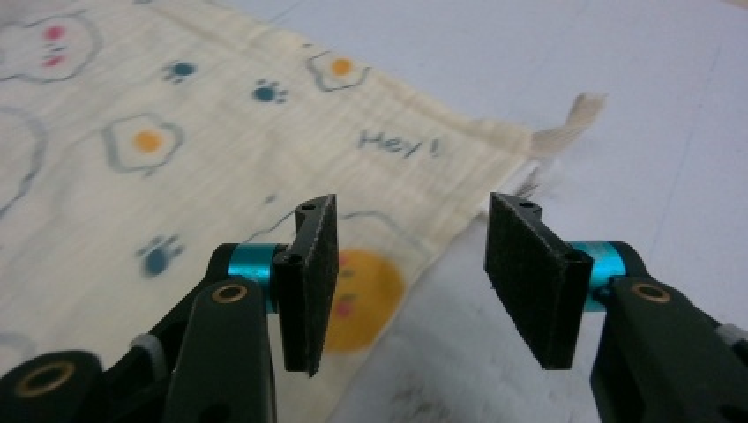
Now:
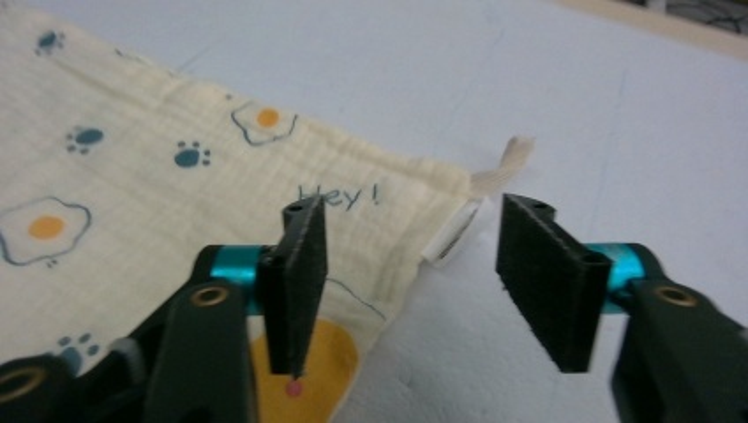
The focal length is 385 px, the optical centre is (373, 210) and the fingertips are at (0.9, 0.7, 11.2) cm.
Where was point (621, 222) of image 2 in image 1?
[704, 190]
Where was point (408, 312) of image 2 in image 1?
[453, 253]
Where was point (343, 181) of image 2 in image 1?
[405, 131]
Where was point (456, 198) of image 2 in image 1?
[515, 156]
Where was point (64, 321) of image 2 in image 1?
[156, 224]
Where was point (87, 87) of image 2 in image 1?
[182, 29]
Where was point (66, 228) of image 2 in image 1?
[162, 144]
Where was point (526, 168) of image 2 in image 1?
[596, 126]
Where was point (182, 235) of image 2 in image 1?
[254, 159]
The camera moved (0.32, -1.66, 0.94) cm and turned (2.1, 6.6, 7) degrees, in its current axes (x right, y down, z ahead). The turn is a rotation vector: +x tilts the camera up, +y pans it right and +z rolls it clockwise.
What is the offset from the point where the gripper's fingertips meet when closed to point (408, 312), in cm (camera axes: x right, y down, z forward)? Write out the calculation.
Same point in image 1: (453, 253)
Lens distortion: small
Without the rotation = (453, 253) rotated by (-2.1, -6.6, -7) degrees = (413, 259)
Disparity in y = 259 − 312 = -53 px
Pixels from centre = 259 − 210 = 49 px
Depth = (focal length × move down − pixels from centre × move ahead) / disparity = (385 × (-1.66) − 49 × 0.94) / (-53) = (-639.1 − 46.06) / (-53) = -685.16 / (-53) = 12.9 cm
Right of the camera = (x − centre x) × depth / focal length = (408 − 373) × 12.9 / 385 = 1.2 cm
Down from the camera = (y − centre y) × depth / focal length = (312 − 210) × 12.9 / 385 = 3.4 cm
From the fingertips = (right, down, depth) − fingertips = (1.2, 3.4, 12.9) − (0.9, 0.7, 11.2) = (0.3, 2.7, 1.7) cm
Between the fingers? no
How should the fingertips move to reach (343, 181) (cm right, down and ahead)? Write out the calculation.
Same point in image 1: (405, 131)
Lens distortion: small
Without the rotation = (405, 131) rotated by (-2.1, -6.6, -7) degrees = (352, 145)
Disparity in y = 145 − 181 = -36 px
Pixels from centre = 145 − 210 = -65 px
Depth = (focal length × move down − pixels from centre × move ahead) / disparity = (385 × (-1.66) − (-65) × 0.94) / (-36) = (-639.1 − (-61.1)) / (-36) = -578 / (-36) = 16.1 cm
Right of the camera = (x − centre x) × depth / focal length = (343 − 373) × 16.1 / 385 = -1.3 cm
Down from the camera = (y − centre y) × depth / focal length = (181 − 210) × 16.1 / 385 = -1.2 cm
From the fingertips = (right, down, depth) − fingertips = (-1.3, -1.2, 16.1) − (0.9, 0.7, 11.2) = (-2.2, -1.9, 4.9) cm
Between the fingers? no
